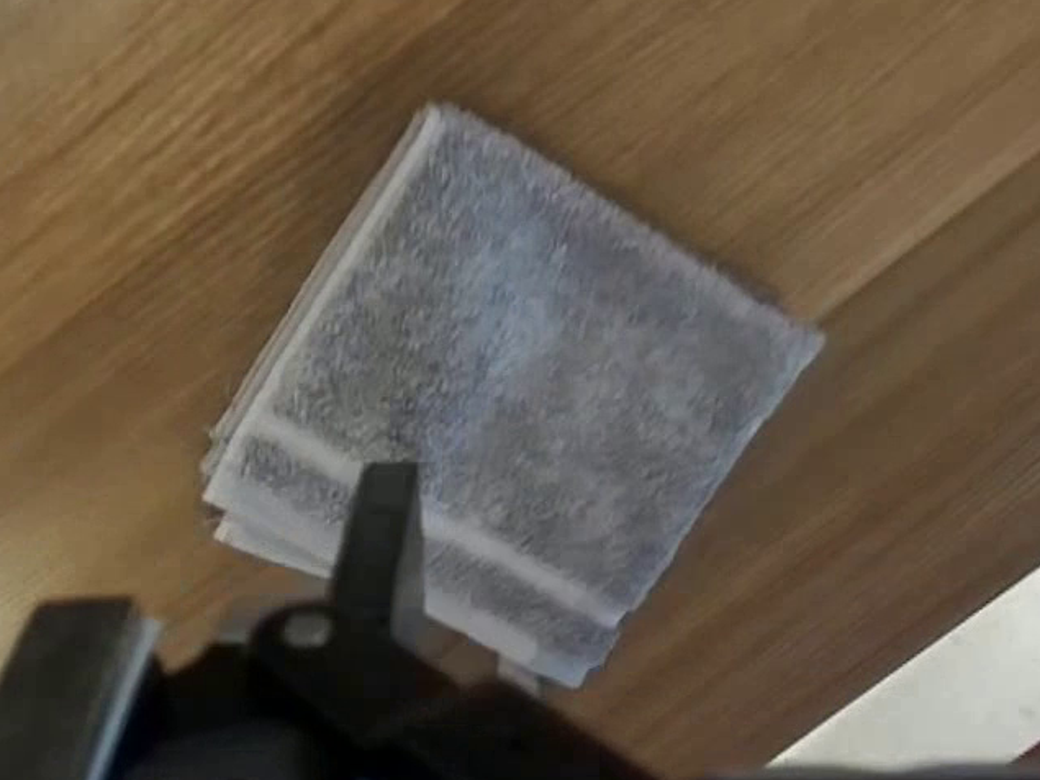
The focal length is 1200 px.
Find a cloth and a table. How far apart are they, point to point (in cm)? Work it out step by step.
Cloth: at (539, 377), depth ~ 43.1 cm
Table: at (1022, 92), depth ~ 43.5 cm
Offset in the image plane ~ 20.3 cm
Depth offset = 43.5 - 43.1 = 0.4 cm
Total distance = sqrt(offset in the image plane**2 + depth offset**2) = sqrt(20.3**2 + 0.4**2) = 20.3 cm
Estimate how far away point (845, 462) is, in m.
0.48
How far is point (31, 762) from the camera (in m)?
0.09
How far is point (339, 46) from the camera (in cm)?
39.7
